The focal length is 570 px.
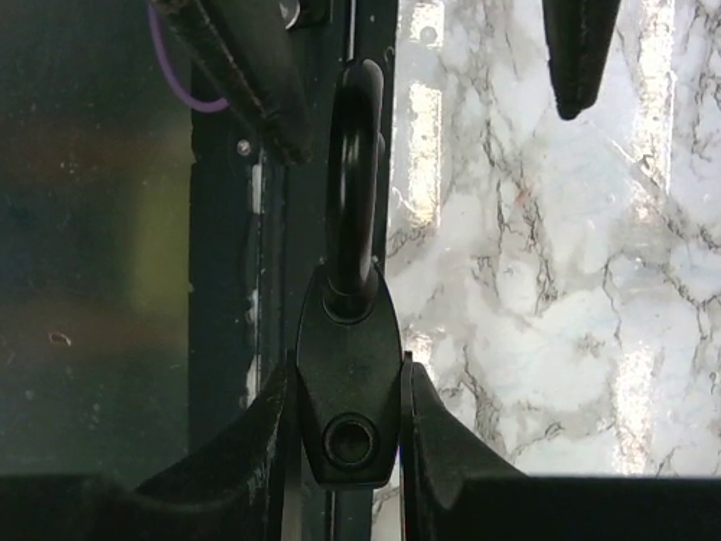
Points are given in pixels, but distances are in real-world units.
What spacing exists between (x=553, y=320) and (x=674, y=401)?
3.49 inches

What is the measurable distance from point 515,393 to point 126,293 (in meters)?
0.324

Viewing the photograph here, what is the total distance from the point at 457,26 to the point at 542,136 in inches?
3.69

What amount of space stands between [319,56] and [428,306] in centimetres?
19.6

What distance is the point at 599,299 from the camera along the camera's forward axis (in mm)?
356

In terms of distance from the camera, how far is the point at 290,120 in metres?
0.094

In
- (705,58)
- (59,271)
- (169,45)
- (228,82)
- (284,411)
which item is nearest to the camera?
(228,82)

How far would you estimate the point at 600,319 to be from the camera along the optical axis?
1.166ft

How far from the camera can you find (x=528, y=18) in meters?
0.366

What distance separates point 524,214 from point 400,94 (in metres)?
0.119

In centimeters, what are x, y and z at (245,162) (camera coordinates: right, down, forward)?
(-8.6, -8.1, 43.6)

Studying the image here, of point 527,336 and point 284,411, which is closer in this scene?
point 284,411

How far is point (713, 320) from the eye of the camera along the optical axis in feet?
1.094

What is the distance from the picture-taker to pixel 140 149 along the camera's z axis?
0.470 metres

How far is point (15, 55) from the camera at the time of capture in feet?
1.680

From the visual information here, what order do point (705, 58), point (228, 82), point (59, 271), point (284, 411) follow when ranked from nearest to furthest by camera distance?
1. point (228, 82)
2. point (284, 411)
3. point (705, 58)
4. point (59, 271)

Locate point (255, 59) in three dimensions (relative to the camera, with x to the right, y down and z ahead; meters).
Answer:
(-0.015, -0.030, 0.084)

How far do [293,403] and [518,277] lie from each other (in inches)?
11.21

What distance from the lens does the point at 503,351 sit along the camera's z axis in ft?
1.235

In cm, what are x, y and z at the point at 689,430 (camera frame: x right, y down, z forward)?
(20.6, 10.0, 33.9)

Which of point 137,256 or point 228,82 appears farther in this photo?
point 137,256

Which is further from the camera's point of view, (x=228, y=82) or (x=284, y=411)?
(x=284, y=411)

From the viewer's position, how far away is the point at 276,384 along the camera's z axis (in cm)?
12.3
